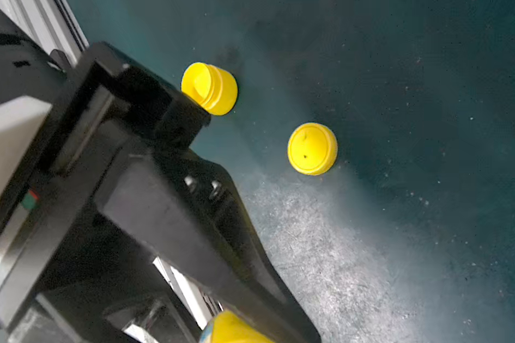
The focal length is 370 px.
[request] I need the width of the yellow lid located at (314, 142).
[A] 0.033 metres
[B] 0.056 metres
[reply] A
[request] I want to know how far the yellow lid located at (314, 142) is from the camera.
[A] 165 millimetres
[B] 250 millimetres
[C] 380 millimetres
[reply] B
